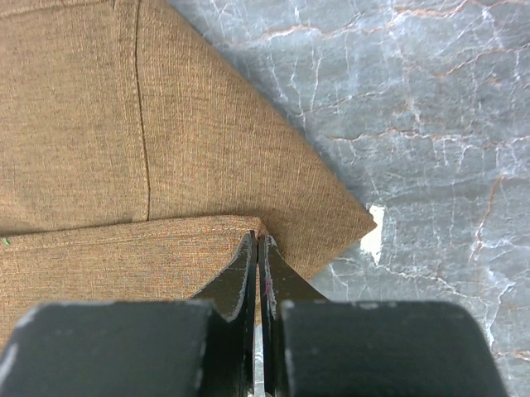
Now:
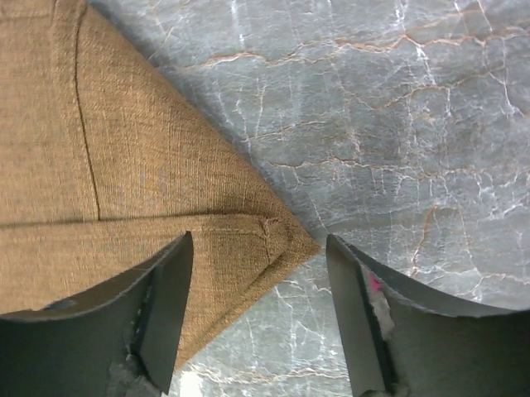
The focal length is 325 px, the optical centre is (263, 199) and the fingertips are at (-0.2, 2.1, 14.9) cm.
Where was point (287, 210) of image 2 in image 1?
[342, 185]
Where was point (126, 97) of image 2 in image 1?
[183, 71]
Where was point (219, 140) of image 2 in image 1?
[274, 113]
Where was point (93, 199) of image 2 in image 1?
[145, 179]
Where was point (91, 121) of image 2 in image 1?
[148, 97]
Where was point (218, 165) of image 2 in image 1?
[273, 139]
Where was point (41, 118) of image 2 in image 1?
[95, 102]
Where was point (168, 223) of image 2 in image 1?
[219, 201]
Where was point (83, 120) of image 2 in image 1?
[140, 96]
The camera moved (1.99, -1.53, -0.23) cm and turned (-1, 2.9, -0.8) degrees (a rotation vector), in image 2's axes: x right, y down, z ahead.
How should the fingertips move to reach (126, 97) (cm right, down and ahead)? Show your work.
In image 1: (183, 71)
Lens distortion: small
With the camera's turn undone = (183, 71) rotated by (1, -2.9, 0.8) degrees = (167, 61)
Shift in x = 167 - 126 = 41 px
Pixels from centre = 167 - 263 = -96 px
Depth = (focal length · move right - pixels from centre · move ahead) / shift = (325 · 1.99 - (-96) · (-0.23)) / 41 = (646.75 - 22.08) / 41 = 624.67 / 41 = 15.2 cm
Right of the camera = (x - centre x) · depth / focal length = (126 - 263) · 15.2 / 325 = -6.4 cm
Down from the camera = (y - centre y) · depth / focal length = (97 - 199) · 15.2 / 325 = -4.8 cm
From the fingertips = (right, down, depth) - fingertips = (-6.4, -4.8, 15.2) - (-0.2, 2.1, 14.9) = (-6.2, -6.9, 0.3) cm
Between the fingers? no
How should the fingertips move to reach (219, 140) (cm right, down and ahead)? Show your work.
In image 1: (274, 113)
Lens distortion: small
With the camera's turn undone = (274, 113) rotated by (1, -2.9, 0.8) degrees = (259, 107)
Shift in x = 259 - 219 = 40 px
Pixels from centre = 259 - 263 = -4 px
Depth = (focal length · move right - pixels from centre · move ahead) / shift = (325 · 1.99 - (-4) · (-0.23)) / 40 = (646.75 - 0.92) / 40 = 645.83 / 40 = 16.1 cm
Right of the camera = (x - centre x) · depth / focal length = (219 - 263) · 16.1 / 325 = -2.2 cm
Down from the camera = (y - centre y) · depth / focal length = (140 - 199) · 16.1 / 325 = -2.9 cm
From the fingertips = (right, down, depth) - fingertips = (-2.2, -2.9, 16.1) - (-0.2, 2.1, 14.9) = (-2.0, -5.0, 1.2) cm
Between the fingers? no
